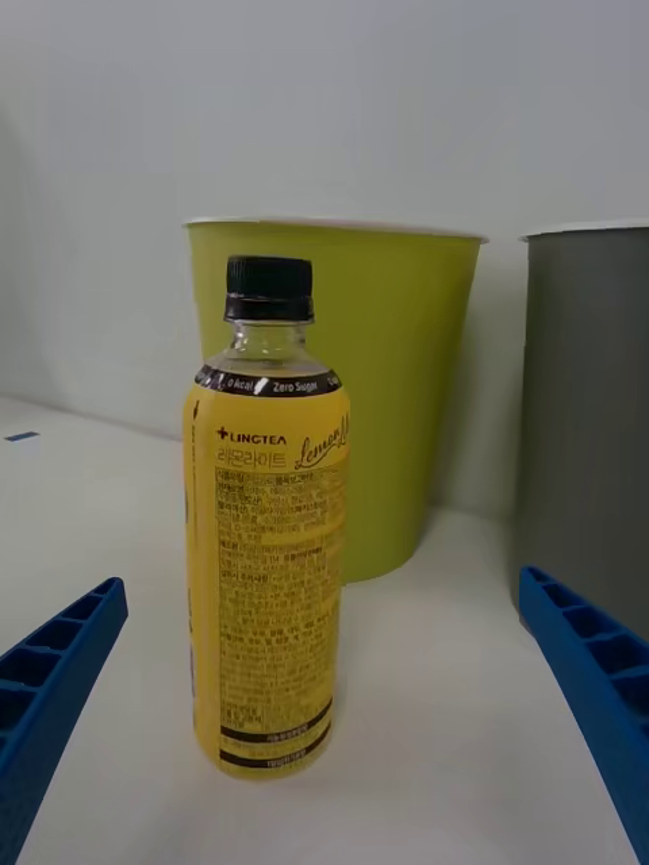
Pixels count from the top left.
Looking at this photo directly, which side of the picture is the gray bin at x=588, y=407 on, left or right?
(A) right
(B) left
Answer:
(A)
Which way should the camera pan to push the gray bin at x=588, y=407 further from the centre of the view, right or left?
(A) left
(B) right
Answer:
(A)
